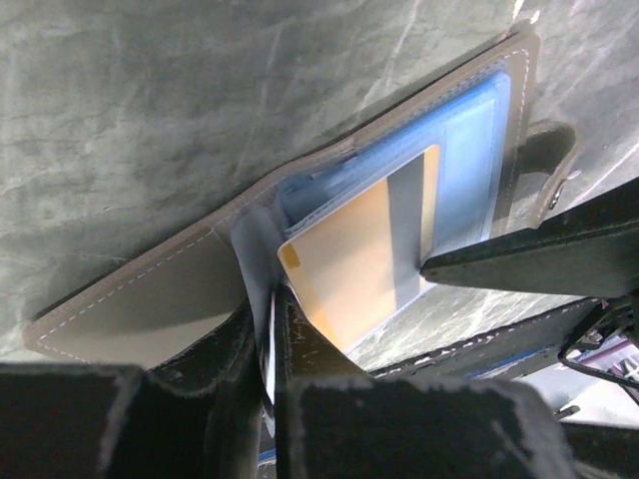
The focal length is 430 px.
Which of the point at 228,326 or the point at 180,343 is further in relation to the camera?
the point at 180,343

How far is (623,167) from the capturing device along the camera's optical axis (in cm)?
21.2

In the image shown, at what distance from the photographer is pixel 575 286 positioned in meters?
0.160

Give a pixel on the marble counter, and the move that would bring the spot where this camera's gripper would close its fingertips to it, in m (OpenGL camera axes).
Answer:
[65, 120], offset (-0.033, 0.042, 0.067)

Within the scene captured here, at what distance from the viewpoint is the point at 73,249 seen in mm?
103

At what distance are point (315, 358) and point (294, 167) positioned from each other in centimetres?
5.4

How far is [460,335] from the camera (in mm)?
281

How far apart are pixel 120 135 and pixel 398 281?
0.116m

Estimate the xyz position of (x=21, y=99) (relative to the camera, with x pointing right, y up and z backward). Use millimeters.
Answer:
(-55, 26, -75)

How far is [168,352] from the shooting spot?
0.492ft

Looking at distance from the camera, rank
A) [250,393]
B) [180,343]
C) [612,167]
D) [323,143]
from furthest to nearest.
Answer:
[612,167] > [180,343] > [323,143] > [250,393]

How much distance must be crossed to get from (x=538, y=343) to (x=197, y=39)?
38.6 centimetres

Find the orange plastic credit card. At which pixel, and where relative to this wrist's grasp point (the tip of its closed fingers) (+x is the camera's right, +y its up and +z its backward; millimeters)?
(355, 259), offset (29, 12, 3)

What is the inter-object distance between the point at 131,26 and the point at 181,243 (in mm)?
58

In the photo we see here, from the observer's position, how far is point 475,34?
0.115 metres

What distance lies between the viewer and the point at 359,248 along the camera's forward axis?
143 millimetres

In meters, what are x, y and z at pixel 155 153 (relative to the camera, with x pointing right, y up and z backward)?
(-0.037, 0.020, -0.095)

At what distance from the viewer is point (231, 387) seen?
6.7 centimetres

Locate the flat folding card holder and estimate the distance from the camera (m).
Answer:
(157, 300), 0.128 m

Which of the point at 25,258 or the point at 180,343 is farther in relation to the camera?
the point at 180,343
